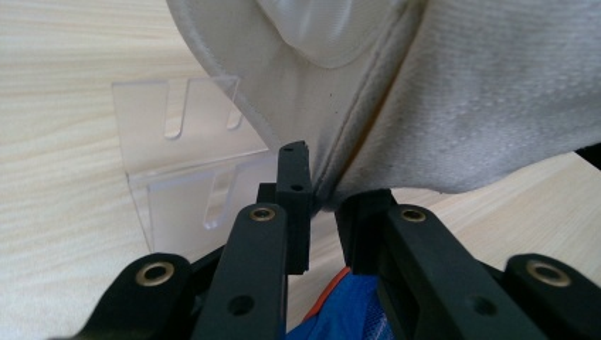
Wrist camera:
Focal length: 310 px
How far apart are point (91, 292) and point (158, 72) in real space, point to point?
[A] 0.131 meters
[B] 0.090 meters
[C] 0.190 meters
[C]
Which one is farther, camera-wise: point (345, 312) or point (518, 200)?
[A] point (518, 200)
[B] point (345, 312)
[A]
Quick sanity check: point (431, 245) more than 0.1 meters out from the camera?
[A] Yes
[B] No
[B]
Depth of point (158, 72) from the viewer?
[A] 0.551 meters
[B] 0.383 meters
[C] 0.266 meters
[D] 0.185 meters
[C]
